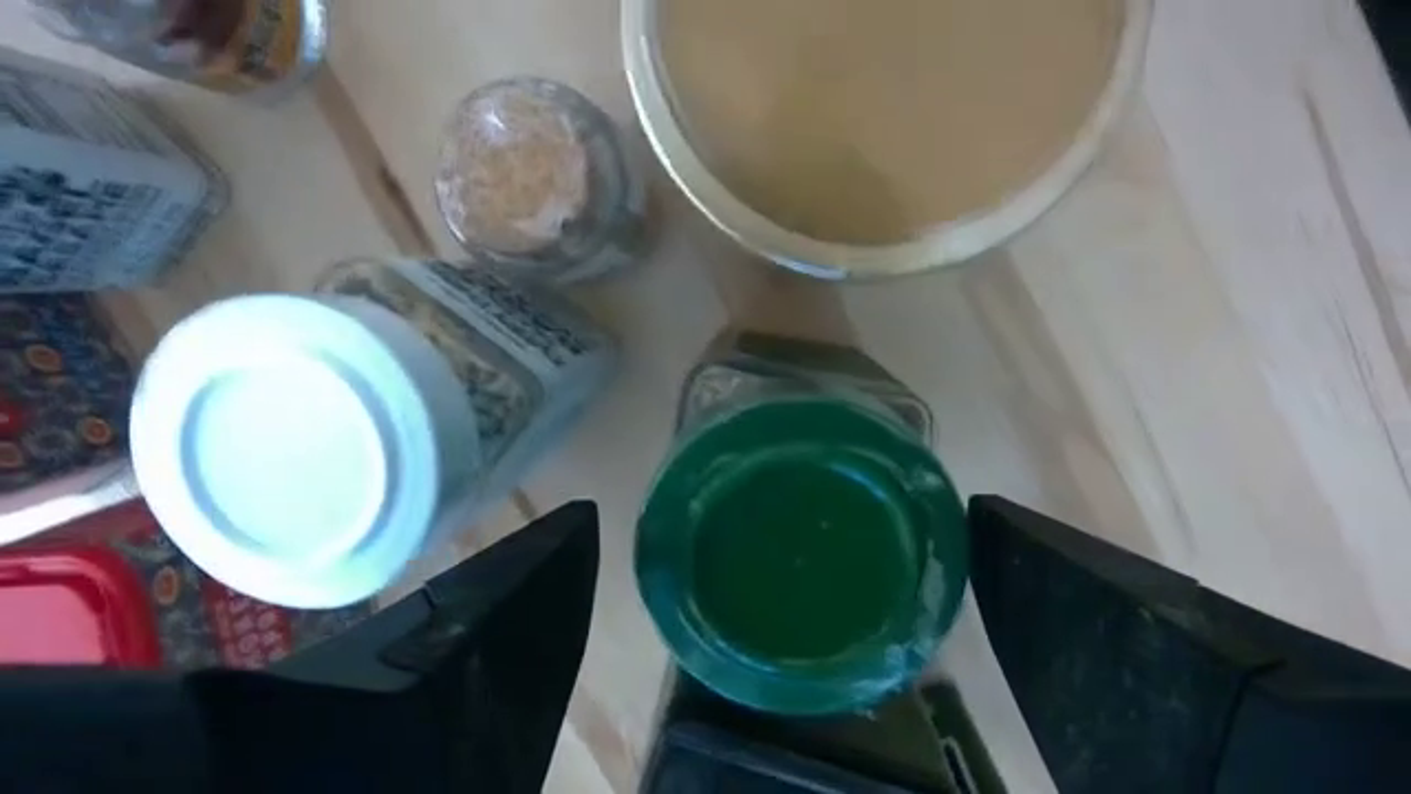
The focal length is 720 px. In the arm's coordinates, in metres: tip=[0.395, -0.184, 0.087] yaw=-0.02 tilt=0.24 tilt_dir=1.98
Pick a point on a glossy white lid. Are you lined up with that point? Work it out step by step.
Glossy white lid: at (281, 448)
Going straight down, the gripper lands at: (776, 527)
Offset right in the image ≈ -0.066 m
Offset up in the image ≈ 0.015 m
Image right, in the arm's axes = (cos(yaw), sin(yaw)) = (cos(-0.02), sin(-0.02)) = (1.000, -0.020)
Image up, in the arm's axes = (-sin(yaw), cos(yaw)) = (0.020, 1.000)
Move = offset right × image right + offset up × image up = -0.066 × (1.000, -0.020) + 0.015 × (0.020, 1.000) = (-0.066, 0.016) m
New position = tip + move = (0.395, -0.184) + (-0.066, 0.016) = (0.329, -0.168) m
Distance to move = √((-0.066)² + 0.016²) = 0.068 m
Lined up (within 0.02 m)? 0.068 ≥ 0.02, so no
